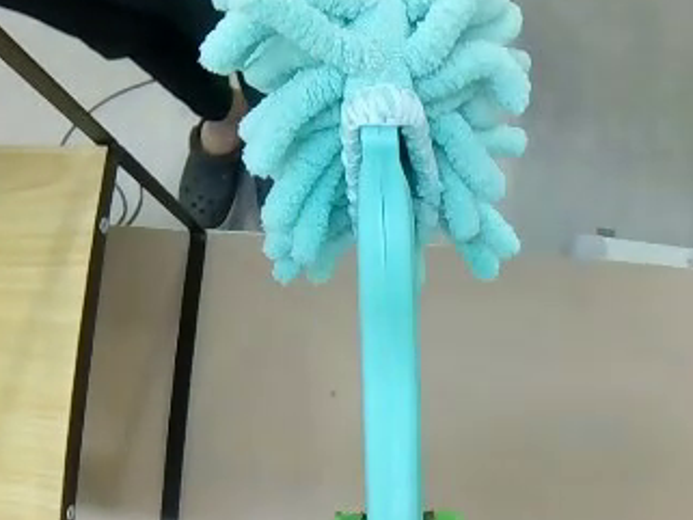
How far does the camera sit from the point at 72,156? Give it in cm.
33.8 centimetres

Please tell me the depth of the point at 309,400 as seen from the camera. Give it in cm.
46.5 centimetres

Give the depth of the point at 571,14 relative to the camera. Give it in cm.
145.3 centimetres

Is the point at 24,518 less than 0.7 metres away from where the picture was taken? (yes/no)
yes

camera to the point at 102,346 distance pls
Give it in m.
0.484 metres

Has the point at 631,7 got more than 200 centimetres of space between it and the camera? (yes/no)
no

